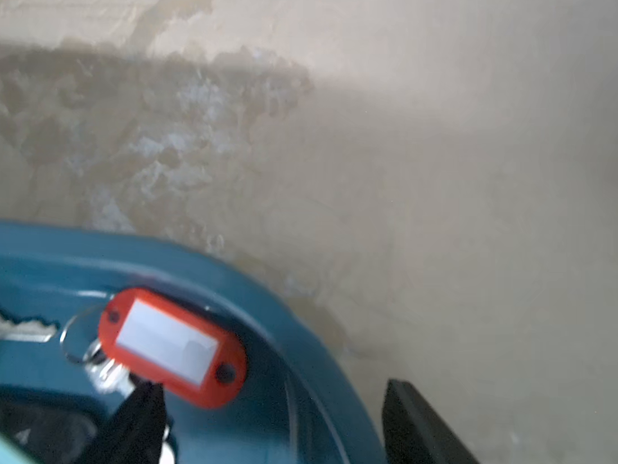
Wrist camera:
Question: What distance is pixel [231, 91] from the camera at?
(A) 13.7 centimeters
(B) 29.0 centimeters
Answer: A

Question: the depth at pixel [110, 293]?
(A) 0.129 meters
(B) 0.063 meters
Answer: A

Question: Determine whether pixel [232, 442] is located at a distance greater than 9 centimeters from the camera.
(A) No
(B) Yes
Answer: B

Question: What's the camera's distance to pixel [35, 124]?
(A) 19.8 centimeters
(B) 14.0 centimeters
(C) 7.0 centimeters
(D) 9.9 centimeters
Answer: B

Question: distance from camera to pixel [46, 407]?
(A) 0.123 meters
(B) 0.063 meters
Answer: A

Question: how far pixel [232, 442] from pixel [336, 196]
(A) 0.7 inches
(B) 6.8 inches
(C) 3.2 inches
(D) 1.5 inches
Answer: C

